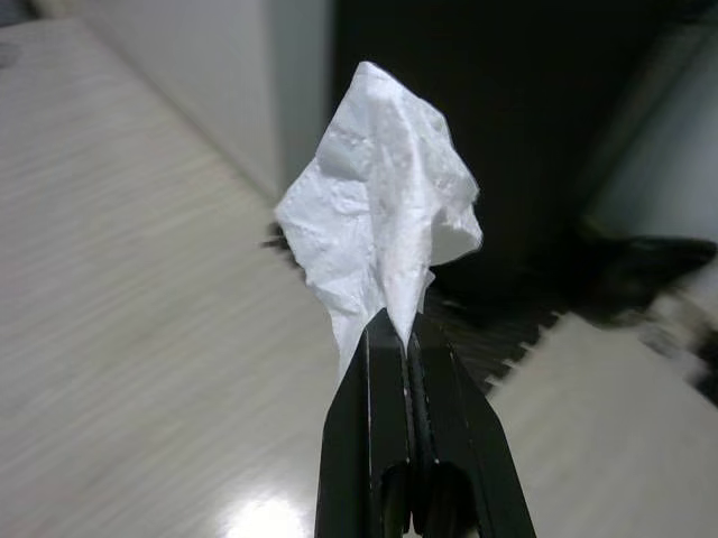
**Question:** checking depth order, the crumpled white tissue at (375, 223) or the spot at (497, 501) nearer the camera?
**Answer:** spot at (497, 501)

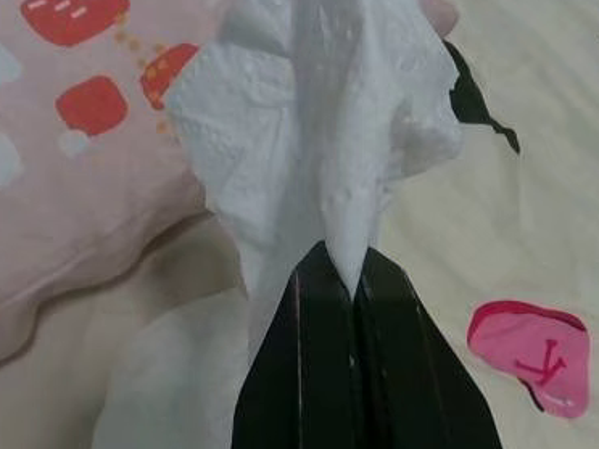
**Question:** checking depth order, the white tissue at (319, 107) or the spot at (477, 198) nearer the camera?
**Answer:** white tissue at (319, 107)

